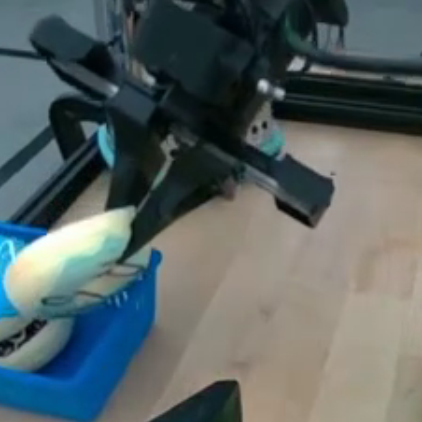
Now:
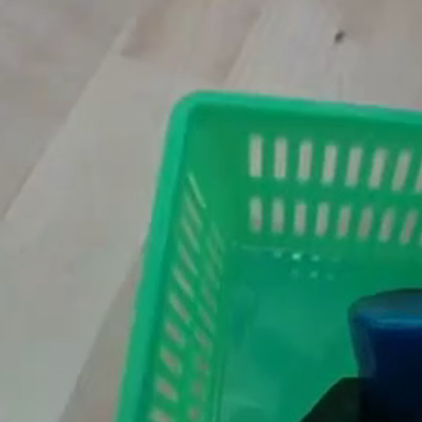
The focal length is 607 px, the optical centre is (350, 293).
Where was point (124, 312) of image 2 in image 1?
[394, 412]
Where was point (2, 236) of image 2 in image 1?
[324, 382]
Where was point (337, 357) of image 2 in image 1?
out of view
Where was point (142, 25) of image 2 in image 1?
[361, 277]
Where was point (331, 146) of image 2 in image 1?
out of view
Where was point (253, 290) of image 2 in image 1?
out of view
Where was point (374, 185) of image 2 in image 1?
out of view
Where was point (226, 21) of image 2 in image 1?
[402, 270]
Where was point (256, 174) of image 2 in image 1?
out of view
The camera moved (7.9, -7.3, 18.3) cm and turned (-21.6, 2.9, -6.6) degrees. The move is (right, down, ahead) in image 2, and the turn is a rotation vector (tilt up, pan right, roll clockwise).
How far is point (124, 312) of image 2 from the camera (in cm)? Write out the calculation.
Same point in image 1: (394, 412)
Lens distortion: small
Without the rotation = (394, 412) rotated by (21.6, -2.9, 6.6) degrees = (362, 183)
Disparity in x = 362 - 124 = 238 px
Pixels from centre = 362 - 350 = 12 px
Depth = (focal length × move right - pixels from centre × move ahead) / disparity = (607 × 7.9 - 12 × 18.3) / 238 = (4795.3 - 219.6) / 238 = 4575.7 / 238 = 19.2 cm
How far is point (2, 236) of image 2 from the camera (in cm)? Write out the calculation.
Same point in image 1: (324, 382)
Lens distortion: small
Without the rotation = (324, 382) rotated by (21.6, -2.9, 6.6) degrees = (295, 145)
Disparity in x = 295 - 2 = 293 px
Pixels from centre = 295 - 350 = -55 px
Depth = (focal length × move right - pixels from centre × move ahead) / disparity = (607 × 7.9 - (-55) × 18.3) / 293 = (4795.3 - (-1006.5)) / 293 = 5801.8 / 293 = 19.8 cm
